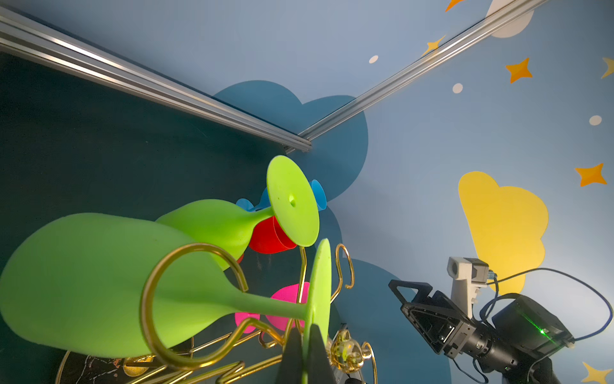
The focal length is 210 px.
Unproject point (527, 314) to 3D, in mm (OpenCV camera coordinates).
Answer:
(339, 141, 324)

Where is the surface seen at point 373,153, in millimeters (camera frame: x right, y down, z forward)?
(255, -198, 771)

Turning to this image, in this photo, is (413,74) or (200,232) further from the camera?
(413,74)

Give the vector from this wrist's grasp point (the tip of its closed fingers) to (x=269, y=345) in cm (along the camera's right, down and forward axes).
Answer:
(-7.0, 21.3, 36.9)

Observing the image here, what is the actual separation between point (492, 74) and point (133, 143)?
2.906 feet

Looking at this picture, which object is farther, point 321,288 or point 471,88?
point 471,88

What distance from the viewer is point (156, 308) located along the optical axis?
3.64 inches

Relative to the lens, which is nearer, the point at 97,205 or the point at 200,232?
the point at 200,232

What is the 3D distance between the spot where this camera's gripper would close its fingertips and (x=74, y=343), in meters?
0.100

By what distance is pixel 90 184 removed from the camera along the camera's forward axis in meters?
0.316

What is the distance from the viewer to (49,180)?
0.923 ft

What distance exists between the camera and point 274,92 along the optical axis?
566 millimetres

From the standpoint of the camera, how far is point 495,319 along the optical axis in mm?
356

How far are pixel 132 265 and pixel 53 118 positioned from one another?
0.373 m

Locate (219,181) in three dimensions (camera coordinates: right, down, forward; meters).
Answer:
(-0.202, -0.070, 0.523)

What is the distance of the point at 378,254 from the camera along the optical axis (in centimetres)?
80.8

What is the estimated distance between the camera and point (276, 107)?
0.635 metres

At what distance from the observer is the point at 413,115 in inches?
27.43

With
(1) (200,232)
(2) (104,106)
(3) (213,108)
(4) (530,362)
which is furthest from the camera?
(3) (213,108)

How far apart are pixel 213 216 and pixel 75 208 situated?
0.764ft

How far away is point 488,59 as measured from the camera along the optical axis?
59.7 centimetres

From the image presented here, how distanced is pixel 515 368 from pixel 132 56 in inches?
29.65

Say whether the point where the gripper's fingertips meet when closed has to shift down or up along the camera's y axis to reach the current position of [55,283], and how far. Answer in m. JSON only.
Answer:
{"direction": "up", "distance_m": 0.024}

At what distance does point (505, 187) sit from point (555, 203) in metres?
0.110

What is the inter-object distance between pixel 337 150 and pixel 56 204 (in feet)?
2.446

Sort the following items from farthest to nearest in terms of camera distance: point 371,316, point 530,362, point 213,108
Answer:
point 371,316, point 213,108, point 530,362

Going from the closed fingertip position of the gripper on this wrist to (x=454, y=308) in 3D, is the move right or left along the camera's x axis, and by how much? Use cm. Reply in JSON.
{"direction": "right", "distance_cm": 25.5}
